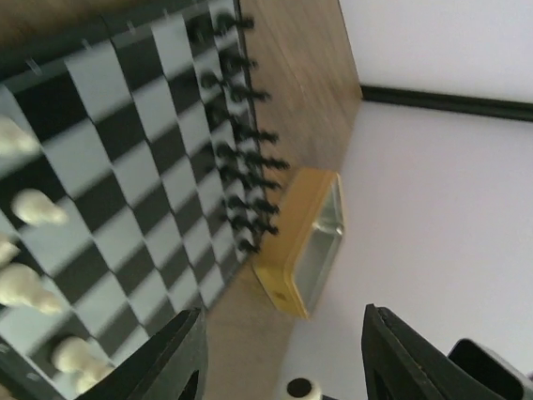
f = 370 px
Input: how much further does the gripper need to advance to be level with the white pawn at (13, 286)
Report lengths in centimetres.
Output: In the pointing direction, the distance still to close between the jaws and the white pawn at (13, 286) is 6.8 centimetres.
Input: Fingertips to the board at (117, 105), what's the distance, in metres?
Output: The distance separating the board at (117, 105) from the fingertips is 0.183 metres.
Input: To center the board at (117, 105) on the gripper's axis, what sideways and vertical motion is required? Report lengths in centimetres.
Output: Aligning the claw with the board at (117, 105) in the gripper's frame takes 10.0 centimetres to the left and 2.8 centimetres up.
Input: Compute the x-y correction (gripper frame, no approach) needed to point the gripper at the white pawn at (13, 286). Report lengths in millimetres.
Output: The in-plane displacement from the gripper axis to the white pawn at (13, 286) amounts to 130 millimetres to the left and 41 millimetres down.
